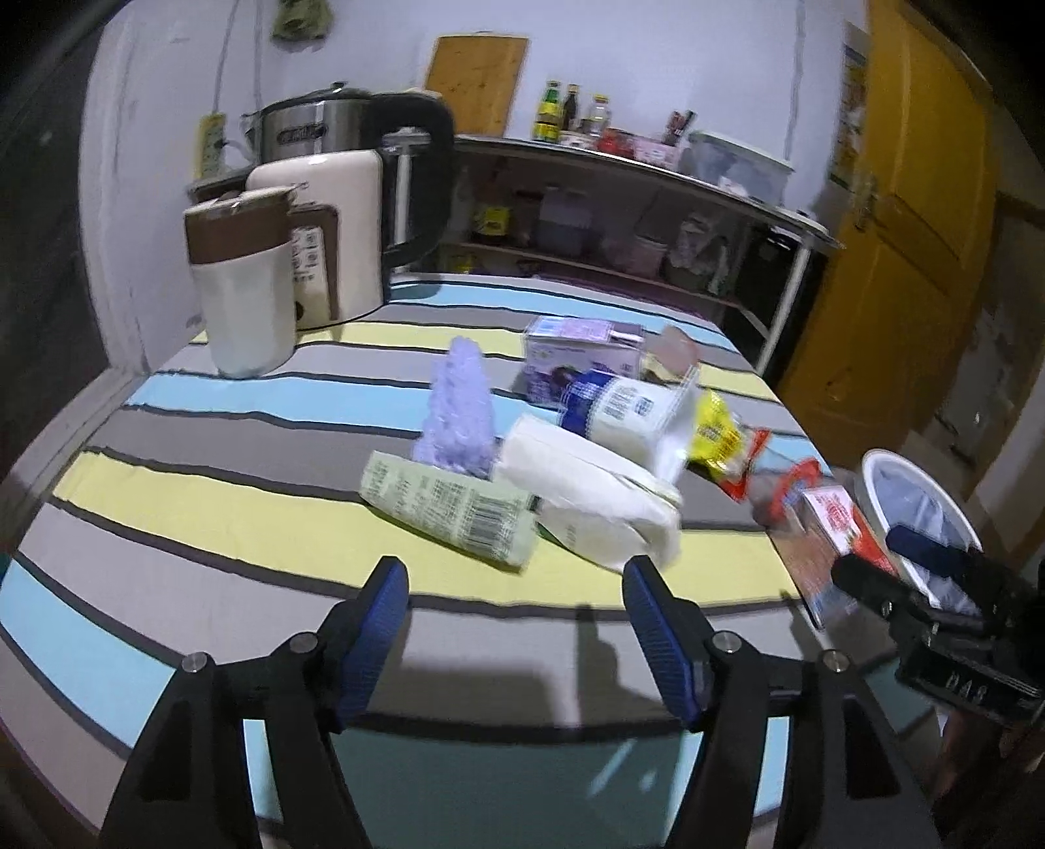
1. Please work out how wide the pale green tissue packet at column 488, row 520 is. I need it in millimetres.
30 millimetres.
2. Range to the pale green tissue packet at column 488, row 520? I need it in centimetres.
16.4 centimetres.
